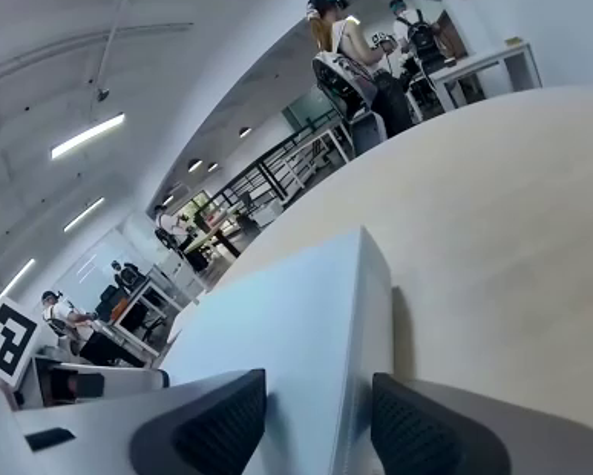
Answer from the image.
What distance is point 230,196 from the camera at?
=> The camera is separated from point 230,196 by 4.90 metres.
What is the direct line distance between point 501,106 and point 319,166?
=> A straight line from point 501,106 to point 319,166 would be 5.02 metres long.
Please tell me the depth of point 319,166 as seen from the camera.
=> The estimated depth of point 319,166 from the camera is 5.20 metres.
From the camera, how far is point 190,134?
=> Along the camera's viewing axis, point 190,134 is 4.08 metres out.
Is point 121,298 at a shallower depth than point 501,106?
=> nope
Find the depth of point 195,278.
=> From where the picture was taken, point 195,278 is about 1.76 metres away.
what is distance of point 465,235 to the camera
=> The z-distance from the camera to point 465,235 is 0.20 metres.
